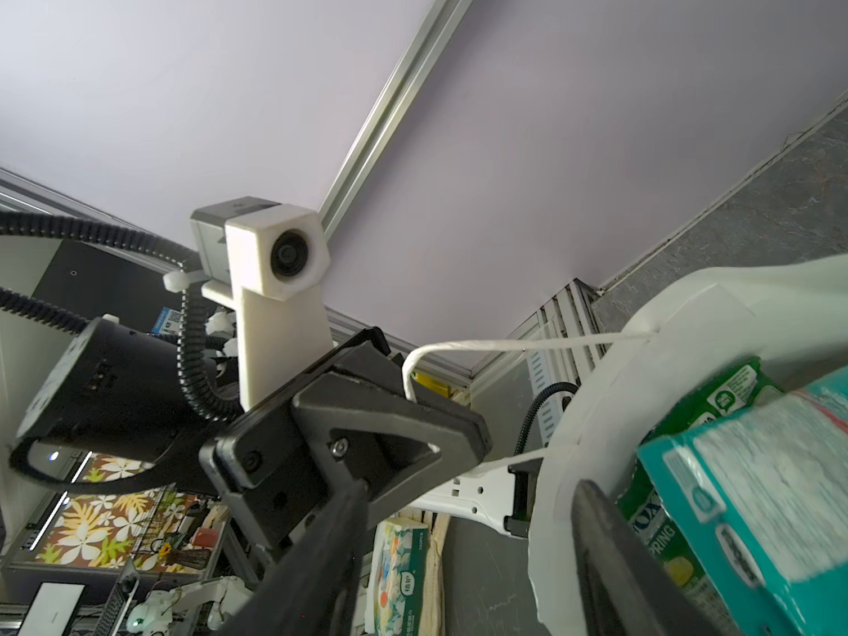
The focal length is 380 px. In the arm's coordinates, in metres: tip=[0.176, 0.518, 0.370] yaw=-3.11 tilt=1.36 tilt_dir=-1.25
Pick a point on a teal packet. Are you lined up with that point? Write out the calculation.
Teal packet: at (831, 496)
Spot straight below the gripper: (712, 566)
Gap right in the picture: about 0.044 m
Gap up in the picture: about 0.018 m
Picture right, in the arm's axes = (cos(yaw), sin(yaw)) = (cos(-3.11), sin(-3.11)) = (-1.000, -0.032)
Picture up, in the arm's axes = (-sin(yaw), cos(yaw)) = (0.032, -1.000)
Move = gap right * picture right + gap up * picture up = 0.044 * (-1.000, -0.032) + 0.018 * (0.032, -1.000) = (-0.043, -0.019) m
New position = tip + move = (0.176, 0.518) + (-0.043, -0.019) = (0.133, 0.499) m
Distance to move = sqrt((-0.043)^2 + (-0.019)^2) = 0.047 m
Lined up (within 0.02 m)? 0.047 >= 0.02, so no
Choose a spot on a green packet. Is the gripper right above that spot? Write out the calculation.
Green packet: at (741, 388)
Spot straight below the gripper: (712, 566)
Gap right in the picture: about 0.034 m
Gap up in the picture: about 0.064 m
Picture right, in the arm's axes = (cos(yaw), sin(yaw)) = (cos(-3.11), sin(-3.11)) = (-1.000, -0.032)
Picture up, in the arm's axes = (-sin(yaw), cos(yaw)) = (0.032, -1.000)
Move = gap right * picture right + gap up * picture up = 0.034 * (-1.000, -0.032) + 0.064 * (0.032, -1.000) = (-0.032, -0.065) m
New position = tip + move = (0.176, 0.518) + (-0.032, -0.065) = (0.144, 0.453) m
Distance to move = sqrt((-0.032)^2 + (-0.065)^2) = 0.072 m
Lined up (within 0.02 m)? 0.072 >= 0.02, so no
